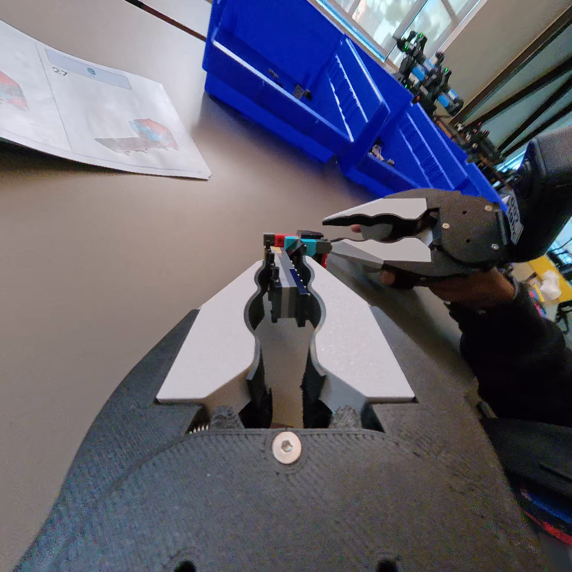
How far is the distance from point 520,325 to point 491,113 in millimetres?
6648

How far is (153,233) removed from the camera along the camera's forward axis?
0.17 m

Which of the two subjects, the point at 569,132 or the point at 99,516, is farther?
the point at 569,132

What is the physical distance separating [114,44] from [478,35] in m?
4.95

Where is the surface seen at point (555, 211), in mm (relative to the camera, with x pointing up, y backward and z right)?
(48, -156, 175)

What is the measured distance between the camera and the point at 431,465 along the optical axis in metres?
0.05

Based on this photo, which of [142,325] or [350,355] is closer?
[350,355]

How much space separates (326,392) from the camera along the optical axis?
0.07 m

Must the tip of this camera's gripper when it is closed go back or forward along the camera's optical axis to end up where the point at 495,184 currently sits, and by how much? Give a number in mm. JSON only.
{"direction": "forward", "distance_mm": 4586}

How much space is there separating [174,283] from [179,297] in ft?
0.04

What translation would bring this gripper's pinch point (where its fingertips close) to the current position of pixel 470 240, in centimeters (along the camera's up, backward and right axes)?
(2.4, -6.1, 16.4)

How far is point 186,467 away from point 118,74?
32.0cm

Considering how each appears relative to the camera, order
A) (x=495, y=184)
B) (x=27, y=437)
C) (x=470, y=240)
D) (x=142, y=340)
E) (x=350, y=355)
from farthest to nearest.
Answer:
(x=495, y=184)
(x=470, y=240)
(x=142, y=340)
(x=27, y=437)
(x=350, y=355)

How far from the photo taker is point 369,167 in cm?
36.3

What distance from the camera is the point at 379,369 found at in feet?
0.23

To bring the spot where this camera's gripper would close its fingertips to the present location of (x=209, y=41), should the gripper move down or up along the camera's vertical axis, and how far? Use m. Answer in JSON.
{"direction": "up", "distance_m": 0.225}

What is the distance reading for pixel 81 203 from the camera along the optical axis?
15.0 centimetres

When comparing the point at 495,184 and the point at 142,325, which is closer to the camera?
the point at 142,325

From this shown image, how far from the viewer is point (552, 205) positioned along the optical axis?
0.15 m

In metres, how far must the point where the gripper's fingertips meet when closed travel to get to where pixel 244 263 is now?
0.06

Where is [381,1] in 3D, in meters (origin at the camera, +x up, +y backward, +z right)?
(2.930, -2.470, 0.980)

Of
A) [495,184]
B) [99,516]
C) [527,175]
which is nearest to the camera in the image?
[99,516]

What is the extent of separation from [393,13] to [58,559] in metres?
4.14

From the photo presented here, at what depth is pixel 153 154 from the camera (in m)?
0.20

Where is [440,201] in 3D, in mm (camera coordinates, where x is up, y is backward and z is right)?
(83, -234, 151)

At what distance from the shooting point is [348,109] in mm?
357

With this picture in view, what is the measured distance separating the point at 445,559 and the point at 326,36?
2.095ft
